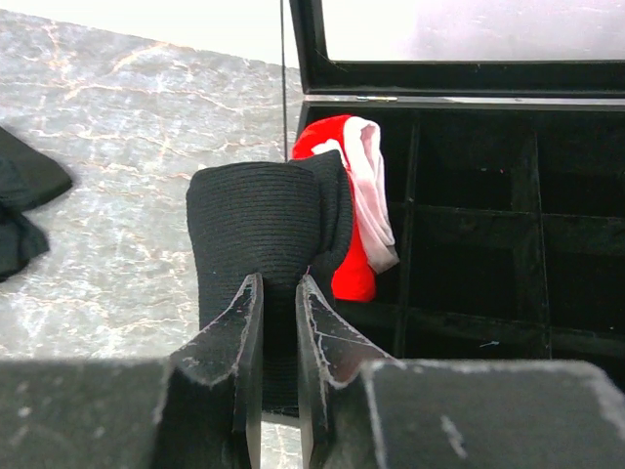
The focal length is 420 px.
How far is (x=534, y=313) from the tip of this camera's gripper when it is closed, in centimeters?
20.8

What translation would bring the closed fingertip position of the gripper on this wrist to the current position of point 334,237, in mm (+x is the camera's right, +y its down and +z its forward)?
(19, -16, 13)

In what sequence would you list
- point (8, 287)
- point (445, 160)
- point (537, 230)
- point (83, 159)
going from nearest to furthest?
1. point (537, 230)
2. point (445, 160)
3. point (8, 287)
4. point (83, 159)

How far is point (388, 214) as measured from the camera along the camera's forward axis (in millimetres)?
318

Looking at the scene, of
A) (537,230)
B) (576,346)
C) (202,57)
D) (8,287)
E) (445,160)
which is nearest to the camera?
(576,346)

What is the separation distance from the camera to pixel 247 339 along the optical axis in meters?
0.087

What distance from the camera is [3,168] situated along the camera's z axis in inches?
15.86

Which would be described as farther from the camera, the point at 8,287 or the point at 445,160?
the point at 8,287

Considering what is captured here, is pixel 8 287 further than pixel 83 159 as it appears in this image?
No

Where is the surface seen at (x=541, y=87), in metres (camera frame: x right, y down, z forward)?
(0.165, -0.106, 0.314)

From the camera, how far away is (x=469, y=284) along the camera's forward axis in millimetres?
328

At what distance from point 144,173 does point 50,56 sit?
0.264 meters

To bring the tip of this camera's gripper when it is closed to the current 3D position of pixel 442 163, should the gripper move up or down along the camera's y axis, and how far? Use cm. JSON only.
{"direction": "up", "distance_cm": 7.6}

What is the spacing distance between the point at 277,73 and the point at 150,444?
1.552 feet

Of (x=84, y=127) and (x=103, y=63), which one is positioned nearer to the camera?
(x=84, y=127)

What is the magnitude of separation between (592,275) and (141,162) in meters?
0.417

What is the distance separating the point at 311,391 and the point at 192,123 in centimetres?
42.4

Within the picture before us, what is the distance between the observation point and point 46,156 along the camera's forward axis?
1.436 ft

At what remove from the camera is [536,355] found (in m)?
0.269

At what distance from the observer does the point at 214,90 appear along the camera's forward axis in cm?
46.6

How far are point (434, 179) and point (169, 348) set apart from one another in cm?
26.3

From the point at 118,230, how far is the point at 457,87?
0.327 meters

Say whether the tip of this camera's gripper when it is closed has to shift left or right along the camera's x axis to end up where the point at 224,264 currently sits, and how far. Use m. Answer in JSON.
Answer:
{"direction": "left", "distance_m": 0.020}

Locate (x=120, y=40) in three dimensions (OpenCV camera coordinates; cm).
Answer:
(-24.7, -25.0, 52.6)

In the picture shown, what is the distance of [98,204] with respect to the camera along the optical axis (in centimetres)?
42.1

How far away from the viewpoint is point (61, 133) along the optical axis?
0.471m

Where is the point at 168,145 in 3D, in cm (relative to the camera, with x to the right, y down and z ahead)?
(-15.4, -9.5, 44.1)
